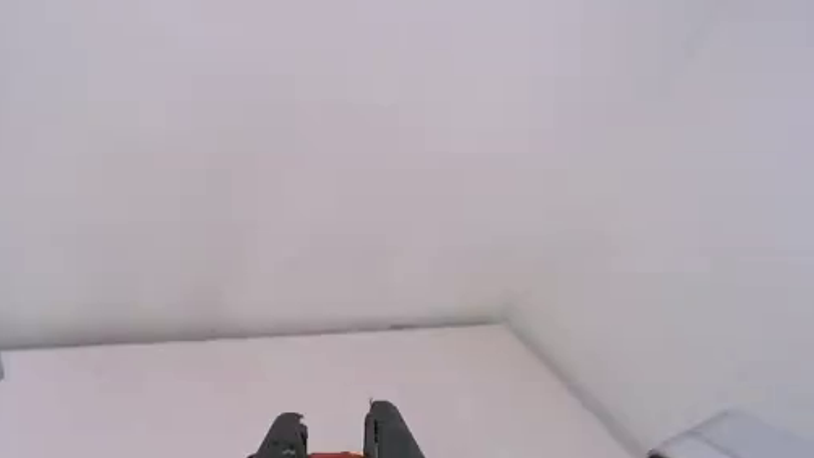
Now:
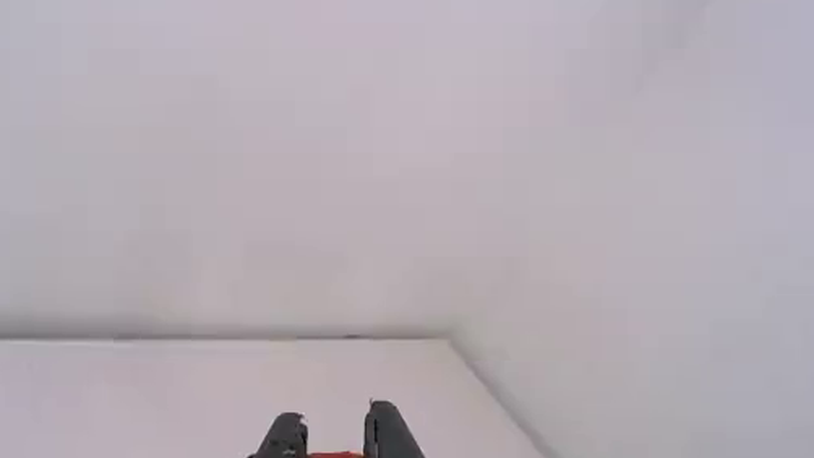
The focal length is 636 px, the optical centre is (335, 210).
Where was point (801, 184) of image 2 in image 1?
out of view
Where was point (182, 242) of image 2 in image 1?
[234, 243]
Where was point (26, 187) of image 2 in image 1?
[84, 200]
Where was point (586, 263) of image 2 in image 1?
[640, 237]
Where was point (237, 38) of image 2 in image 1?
[272, 39]
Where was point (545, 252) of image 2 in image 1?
[597, 229]
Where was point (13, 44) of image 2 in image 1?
[62, 65]
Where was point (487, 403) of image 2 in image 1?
[548, 385]
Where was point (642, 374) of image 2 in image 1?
[708, 346]
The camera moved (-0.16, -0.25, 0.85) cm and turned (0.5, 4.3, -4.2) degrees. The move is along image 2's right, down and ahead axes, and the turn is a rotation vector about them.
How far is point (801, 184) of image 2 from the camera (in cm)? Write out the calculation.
In image 1: out of view, so can't triangulate
Depth: about 76.0 cm
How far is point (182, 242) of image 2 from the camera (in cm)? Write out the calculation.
In image 1: (234, 243)
Lens distortion: small
With the camera's turn undone = (234, 243) rotated by (-0.5, -4.3, 4.2) degrees = (182, 240)
Disparity in y = 240 - 242 = -2 px, too small to triangulate
Depth: about 61.4 cm
